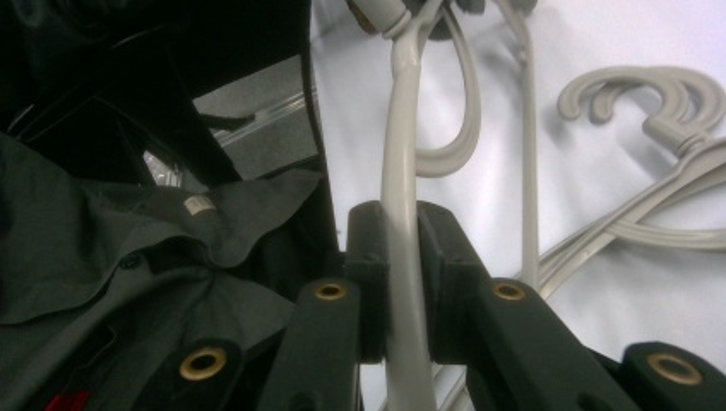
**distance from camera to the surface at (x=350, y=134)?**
12.4in

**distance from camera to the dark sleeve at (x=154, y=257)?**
12.5in

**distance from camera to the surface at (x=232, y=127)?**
58.7in

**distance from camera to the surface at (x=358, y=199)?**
10.9in

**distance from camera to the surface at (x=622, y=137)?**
8.8in

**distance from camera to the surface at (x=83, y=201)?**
14.3in

